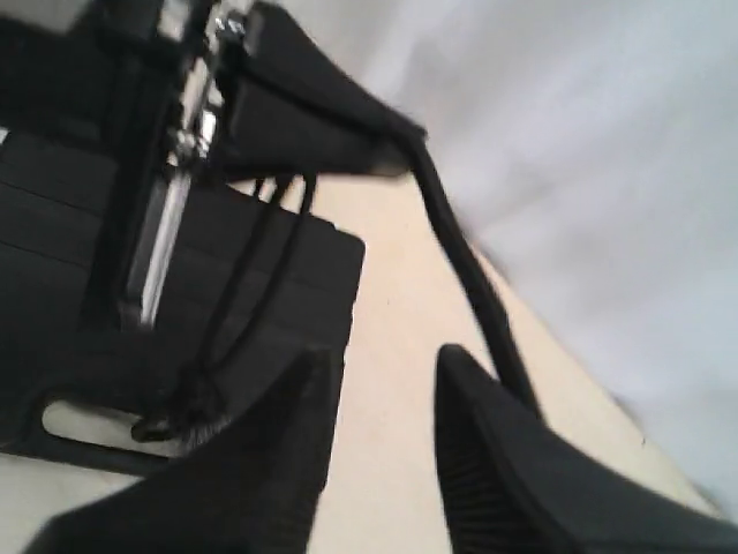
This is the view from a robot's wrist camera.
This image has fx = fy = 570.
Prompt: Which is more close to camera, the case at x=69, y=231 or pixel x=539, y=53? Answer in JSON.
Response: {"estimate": "case at x=69, y=231"}

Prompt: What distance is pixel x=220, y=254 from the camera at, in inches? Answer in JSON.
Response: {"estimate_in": 16.6}

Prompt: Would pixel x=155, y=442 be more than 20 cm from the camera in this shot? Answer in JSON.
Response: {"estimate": true}

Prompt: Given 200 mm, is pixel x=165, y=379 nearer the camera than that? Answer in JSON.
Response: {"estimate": false}

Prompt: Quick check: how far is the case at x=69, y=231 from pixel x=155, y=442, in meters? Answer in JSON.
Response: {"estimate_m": 0.153}

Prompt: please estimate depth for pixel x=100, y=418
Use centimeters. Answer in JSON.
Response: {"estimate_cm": 39.5}

